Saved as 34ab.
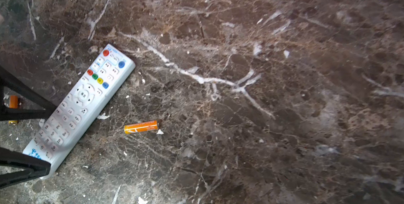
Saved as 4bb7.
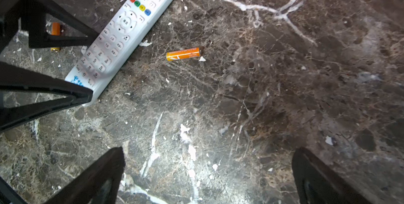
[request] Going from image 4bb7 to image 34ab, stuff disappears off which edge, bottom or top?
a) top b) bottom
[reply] b) bottom
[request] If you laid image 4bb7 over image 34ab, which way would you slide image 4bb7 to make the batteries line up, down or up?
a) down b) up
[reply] a) down
